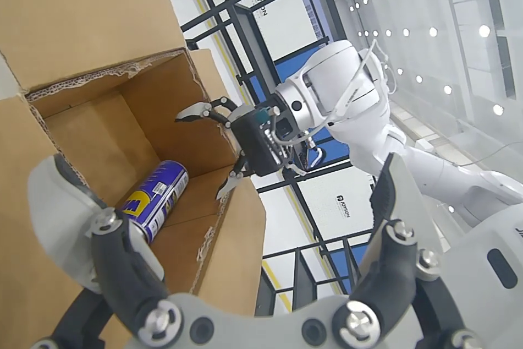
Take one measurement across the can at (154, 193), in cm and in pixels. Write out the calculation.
Real size ≈ 6.0 cm
Opposite edges: (141, 182), (171, 208)
Size in pixels = sqrt((171 - 141)^2 + (208 - 182)^2) = 40 px
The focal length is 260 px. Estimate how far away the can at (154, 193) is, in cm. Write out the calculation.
Depth = focal length * real size / size in pixels = 260 * 6.0 / 40 = 39.0 cm
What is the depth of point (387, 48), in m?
5.973
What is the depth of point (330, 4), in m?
0.898
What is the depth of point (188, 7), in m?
2.600
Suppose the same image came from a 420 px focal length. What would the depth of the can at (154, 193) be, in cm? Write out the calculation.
Depth = focal length * real size / size in pixels = 420 * 6.0 / 40 = 63.0 cm
